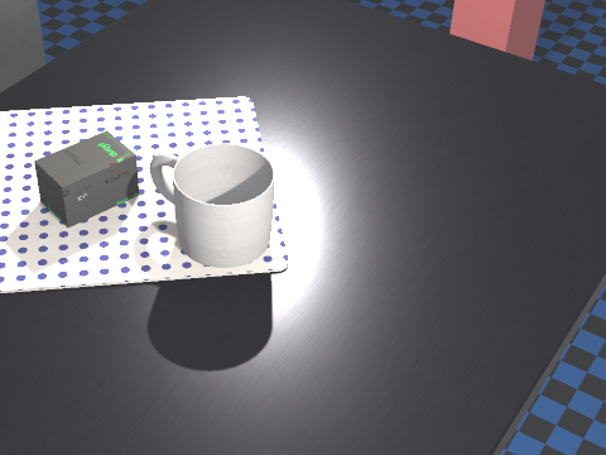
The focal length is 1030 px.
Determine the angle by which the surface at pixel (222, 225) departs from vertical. approx. 1°
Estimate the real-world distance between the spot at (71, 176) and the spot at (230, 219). approx. 14.3 centimeters
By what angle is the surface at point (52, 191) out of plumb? approx. 0°
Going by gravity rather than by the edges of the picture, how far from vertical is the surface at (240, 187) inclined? approx. 3°
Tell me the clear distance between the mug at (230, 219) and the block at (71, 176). approx. 1.6 centimeters
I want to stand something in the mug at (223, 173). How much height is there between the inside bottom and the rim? approx. 6.1 centimeters
